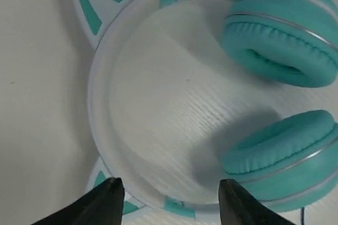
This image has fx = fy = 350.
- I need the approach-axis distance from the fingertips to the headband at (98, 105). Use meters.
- 0.091 m.
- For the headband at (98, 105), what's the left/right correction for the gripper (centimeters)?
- 5.1 cm left.
